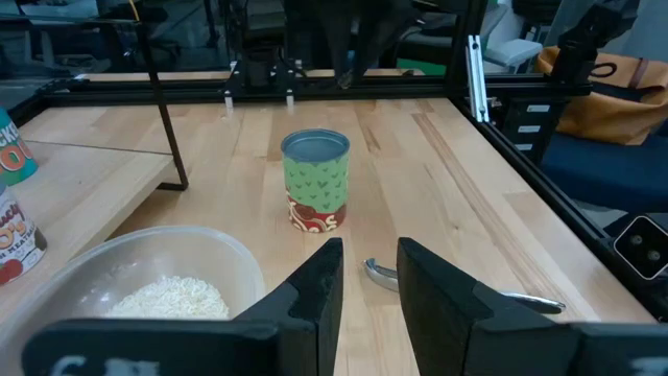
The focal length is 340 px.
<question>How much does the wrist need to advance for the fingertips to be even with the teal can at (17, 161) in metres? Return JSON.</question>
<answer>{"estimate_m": 0.213}</answer>
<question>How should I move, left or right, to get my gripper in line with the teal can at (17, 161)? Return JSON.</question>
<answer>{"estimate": "left"}</answer>
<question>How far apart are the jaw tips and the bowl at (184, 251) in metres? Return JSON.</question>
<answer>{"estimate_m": 0.215}</answer>
